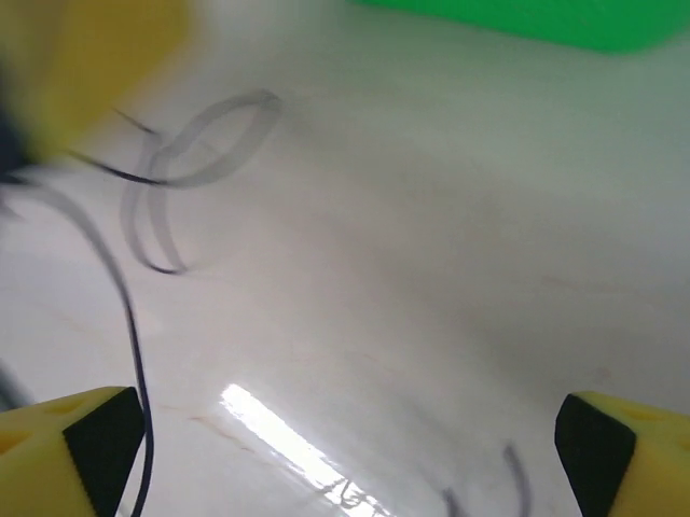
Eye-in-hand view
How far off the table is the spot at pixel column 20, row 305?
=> 0 millimeters
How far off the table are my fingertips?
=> 108 millimeters
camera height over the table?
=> 202 millimeters
